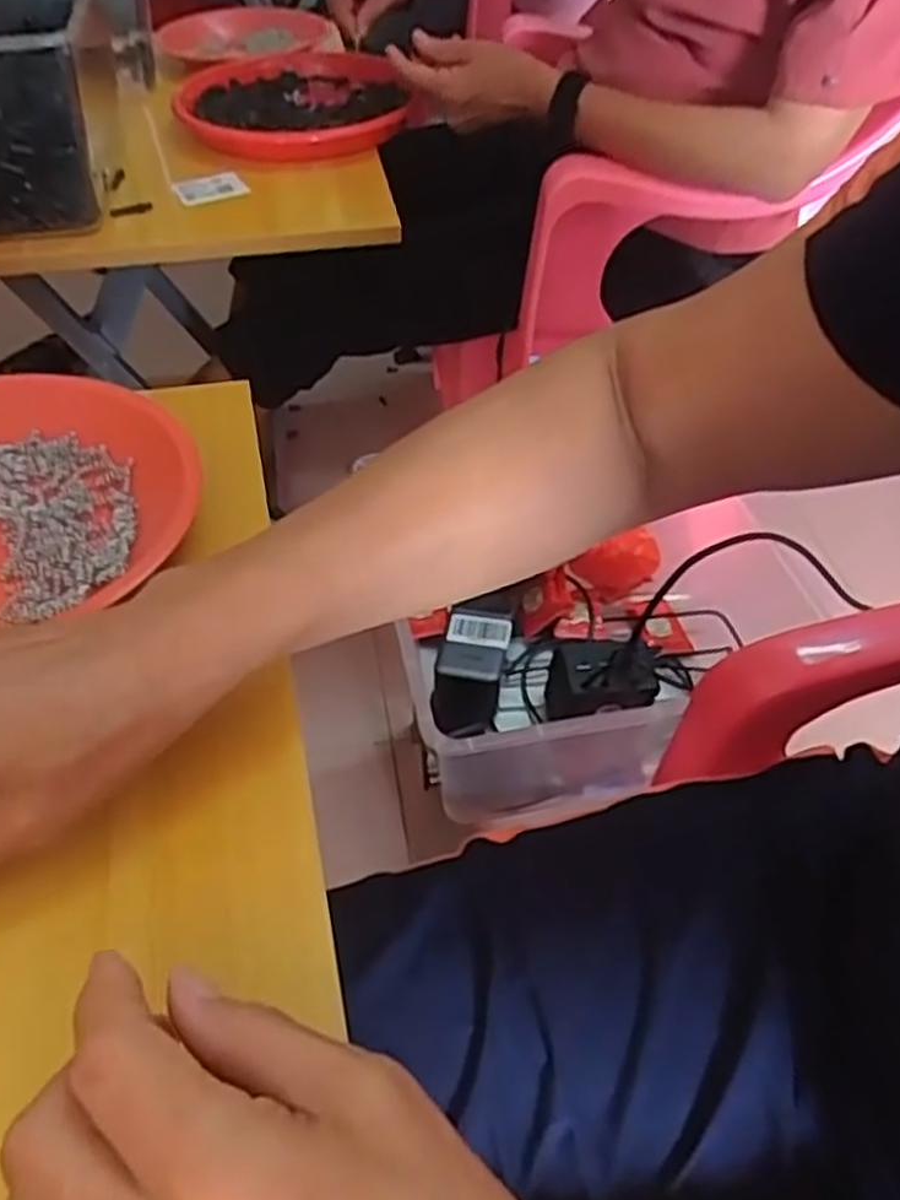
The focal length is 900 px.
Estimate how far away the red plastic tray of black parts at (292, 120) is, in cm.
88.4
